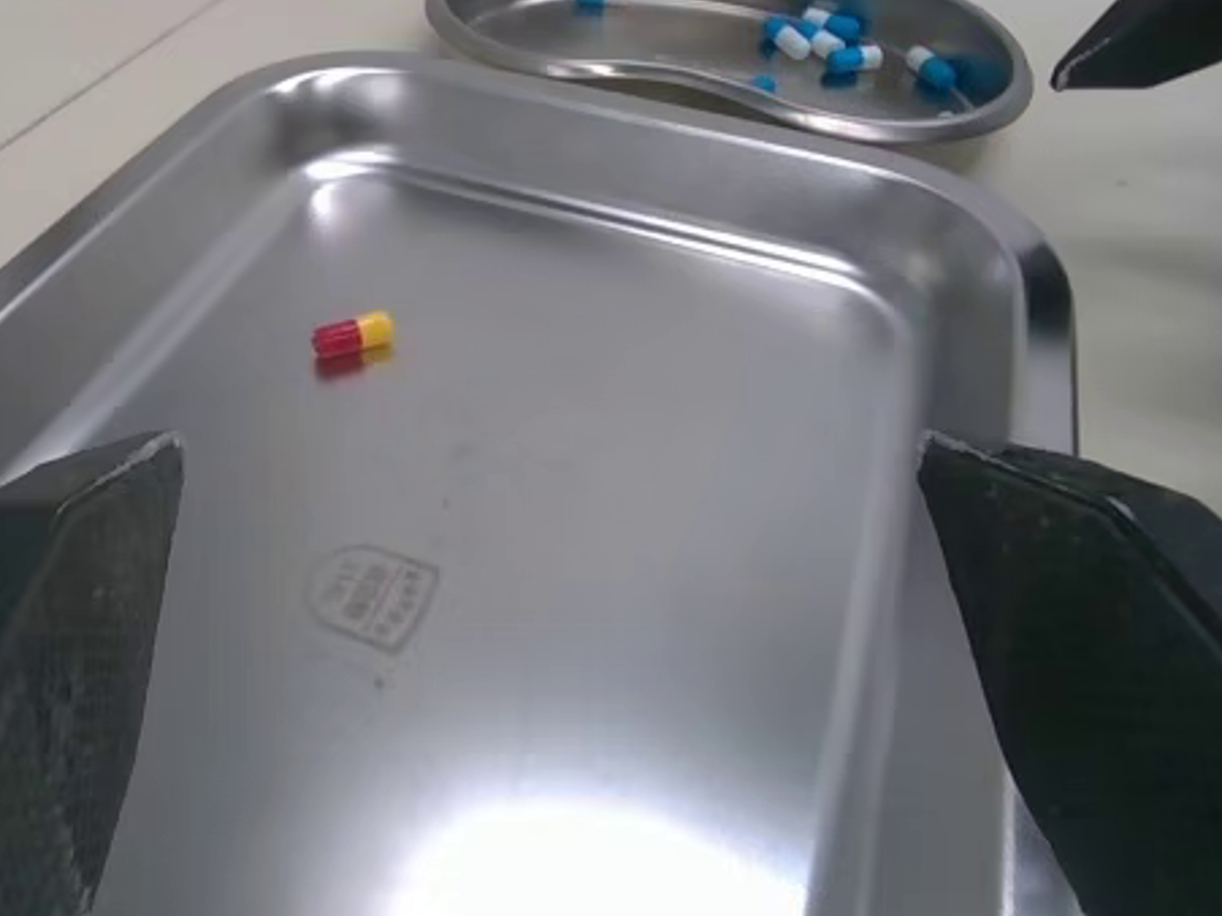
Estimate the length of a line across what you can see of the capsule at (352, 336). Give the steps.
Actual size ≈ 1.9 cm
Edge pixels: (313, 346), (394, 326)
Size in the image = √((394 − 313)² + (346 − 326)²) = 83 px
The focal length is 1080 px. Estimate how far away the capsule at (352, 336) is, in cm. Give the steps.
Depth = focal length × actual size / size in the image = 1080 × 1.9 / 83 = 24.7 cm
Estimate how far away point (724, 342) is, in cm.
25.1
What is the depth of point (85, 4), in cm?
38.4
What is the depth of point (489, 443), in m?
0.228
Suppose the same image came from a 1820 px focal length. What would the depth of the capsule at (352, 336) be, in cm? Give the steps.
Depth = focal length × actual size / size in the image = 1820 × 1.9 / 83 = 41.7 cm
